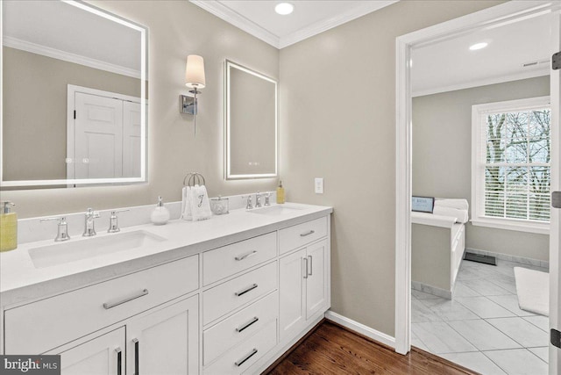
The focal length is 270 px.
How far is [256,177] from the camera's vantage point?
2.39 m

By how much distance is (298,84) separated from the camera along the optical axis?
243 cm

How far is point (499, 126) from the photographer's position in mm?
3820

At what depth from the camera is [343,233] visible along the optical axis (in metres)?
2.19

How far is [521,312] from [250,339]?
2.44 meters

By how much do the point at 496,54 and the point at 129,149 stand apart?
3.76 m

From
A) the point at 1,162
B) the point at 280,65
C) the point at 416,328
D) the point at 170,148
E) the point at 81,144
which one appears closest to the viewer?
the point at 1,162

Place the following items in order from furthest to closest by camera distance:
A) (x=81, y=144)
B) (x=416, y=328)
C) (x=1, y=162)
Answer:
1. (x=416, y=328)
2. (x=81, y=144)
3. (x=1, y=162)

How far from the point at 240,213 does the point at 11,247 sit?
3.91 feet

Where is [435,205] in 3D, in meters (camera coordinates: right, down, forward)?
(2.29, 0.26, 4.06)

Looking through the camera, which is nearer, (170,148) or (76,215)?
(76,215)

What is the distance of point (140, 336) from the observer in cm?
106

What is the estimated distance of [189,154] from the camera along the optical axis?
6.22ft

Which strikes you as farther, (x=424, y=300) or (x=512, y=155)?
(x=512, y=155)

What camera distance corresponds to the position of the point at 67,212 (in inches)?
54.2

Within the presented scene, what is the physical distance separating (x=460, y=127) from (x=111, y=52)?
173 inches

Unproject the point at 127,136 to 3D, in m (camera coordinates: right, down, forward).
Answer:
(-0.89, -0.30, 1.59)

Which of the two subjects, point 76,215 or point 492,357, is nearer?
point 76,215

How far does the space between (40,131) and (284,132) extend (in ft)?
5.67

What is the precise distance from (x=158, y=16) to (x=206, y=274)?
5.20 feet

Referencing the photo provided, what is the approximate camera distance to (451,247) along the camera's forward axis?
8.35 ft

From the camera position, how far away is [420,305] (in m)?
2.50

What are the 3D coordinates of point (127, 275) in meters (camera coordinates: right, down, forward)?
(-0.57, 0.33, 1.02)
